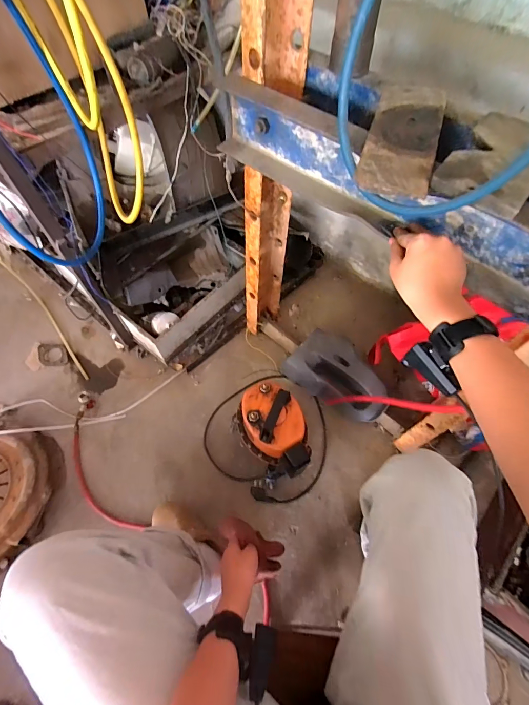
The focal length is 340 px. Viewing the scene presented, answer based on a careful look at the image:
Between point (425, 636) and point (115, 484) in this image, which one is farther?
point (115, 484)

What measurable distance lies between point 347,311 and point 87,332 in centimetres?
85.8

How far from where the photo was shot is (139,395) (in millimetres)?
1002

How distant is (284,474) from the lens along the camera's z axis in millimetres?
864

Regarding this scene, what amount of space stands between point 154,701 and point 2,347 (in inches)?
41.78

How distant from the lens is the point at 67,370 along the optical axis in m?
1.030

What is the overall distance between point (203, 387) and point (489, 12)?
1.080m

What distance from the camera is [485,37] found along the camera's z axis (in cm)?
70.7

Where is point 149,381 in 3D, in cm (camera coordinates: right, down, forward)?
(-34.4, 8.7, 101.9)

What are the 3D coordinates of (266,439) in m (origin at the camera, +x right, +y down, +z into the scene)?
(0.004, 0.185, 0.717)

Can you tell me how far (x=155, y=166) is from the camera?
3.922 ft

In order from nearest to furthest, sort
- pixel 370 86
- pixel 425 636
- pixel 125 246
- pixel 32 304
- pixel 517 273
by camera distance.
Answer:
pixel 425 636, pixel 517 273, pixel 370 86, pixel 125 246, pixel 32 304

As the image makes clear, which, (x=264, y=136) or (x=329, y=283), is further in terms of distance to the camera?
(x=329, y=283)

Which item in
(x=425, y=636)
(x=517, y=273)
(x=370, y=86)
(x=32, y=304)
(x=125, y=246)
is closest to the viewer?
(x=425, y=636)

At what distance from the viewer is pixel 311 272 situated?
3.907ft

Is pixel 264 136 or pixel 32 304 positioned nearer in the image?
pixel 264 136

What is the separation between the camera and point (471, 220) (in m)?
0.420

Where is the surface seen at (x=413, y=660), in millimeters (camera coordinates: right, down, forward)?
(165, 342, 376)

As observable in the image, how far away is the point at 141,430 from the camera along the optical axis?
3.133 ft

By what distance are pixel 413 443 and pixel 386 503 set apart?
40.7 cm

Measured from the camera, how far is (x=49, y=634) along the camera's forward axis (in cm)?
36.7

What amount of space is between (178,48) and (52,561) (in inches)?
36.85

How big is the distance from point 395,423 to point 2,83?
1.129m
